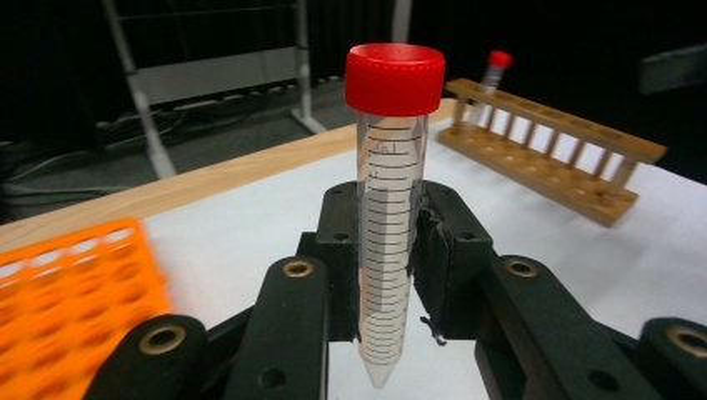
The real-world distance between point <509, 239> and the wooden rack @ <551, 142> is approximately seventeen centimetres.
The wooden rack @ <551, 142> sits forty-five centimetres from the camera.
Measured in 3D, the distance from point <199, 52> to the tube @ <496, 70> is one hundred seventy-one centimetres.
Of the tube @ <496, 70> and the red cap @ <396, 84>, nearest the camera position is the red cap.
